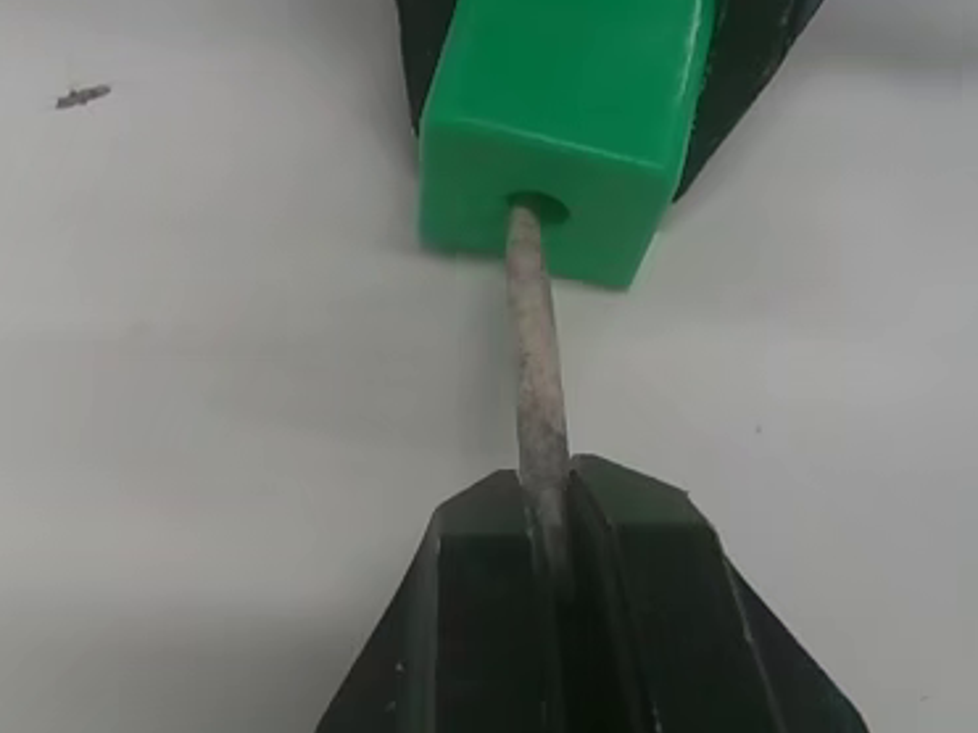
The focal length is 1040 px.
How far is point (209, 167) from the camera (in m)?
0.13
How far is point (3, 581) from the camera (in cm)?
11.2
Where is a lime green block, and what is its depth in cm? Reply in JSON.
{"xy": [575, 48], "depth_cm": 11.0}
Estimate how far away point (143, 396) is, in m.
0.12
